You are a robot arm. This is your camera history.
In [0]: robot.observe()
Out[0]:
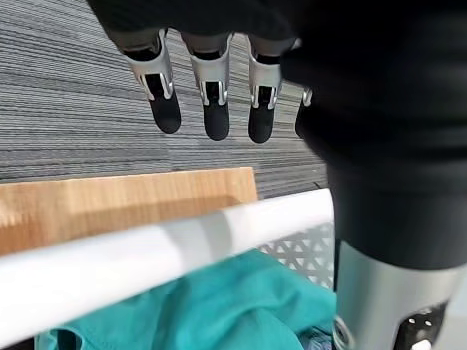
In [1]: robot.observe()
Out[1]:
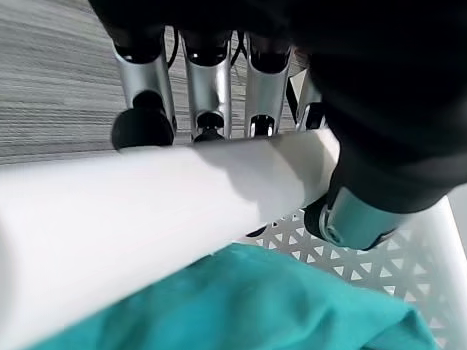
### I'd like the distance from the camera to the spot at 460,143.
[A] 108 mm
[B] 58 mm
B

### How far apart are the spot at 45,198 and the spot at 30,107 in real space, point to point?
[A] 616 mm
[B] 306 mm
A

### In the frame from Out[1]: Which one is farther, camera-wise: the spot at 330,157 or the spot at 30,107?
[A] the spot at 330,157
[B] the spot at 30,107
B

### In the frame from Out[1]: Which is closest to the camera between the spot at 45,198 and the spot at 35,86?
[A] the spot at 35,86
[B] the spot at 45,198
B

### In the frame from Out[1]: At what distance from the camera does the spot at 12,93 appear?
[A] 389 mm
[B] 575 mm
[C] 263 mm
B

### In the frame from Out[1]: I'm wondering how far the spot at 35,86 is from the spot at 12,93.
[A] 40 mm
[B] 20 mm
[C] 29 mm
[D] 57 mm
A

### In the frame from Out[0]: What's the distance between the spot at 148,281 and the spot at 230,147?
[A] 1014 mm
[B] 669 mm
B

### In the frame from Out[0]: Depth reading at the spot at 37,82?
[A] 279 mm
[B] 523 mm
B

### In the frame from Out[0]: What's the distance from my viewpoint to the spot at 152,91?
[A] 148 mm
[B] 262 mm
A

